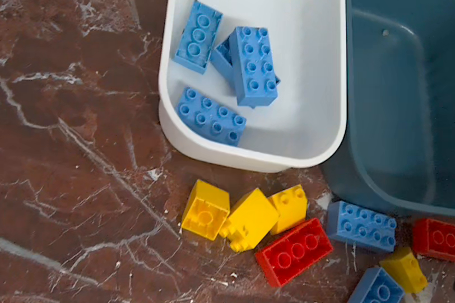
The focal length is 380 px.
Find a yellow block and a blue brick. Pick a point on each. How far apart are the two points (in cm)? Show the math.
Yellow block: at (210, 200), depth ≈ 31.1 cm
Blue brick: at (356, 225), depth ≈ 35.7 cm
Difference across the image ≈ 14.2 cm
Depth difference = 35.7 - 31.1 = 4.6 cm
Total distance = √(difference across the image² + depth difference²) = √(14.2² + 4.6²) = 14.9 cm
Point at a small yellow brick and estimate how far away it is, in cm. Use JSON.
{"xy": [288, 200], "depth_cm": 32.8}
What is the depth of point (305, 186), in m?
0.373
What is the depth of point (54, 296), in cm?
28.9
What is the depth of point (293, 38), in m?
0.401
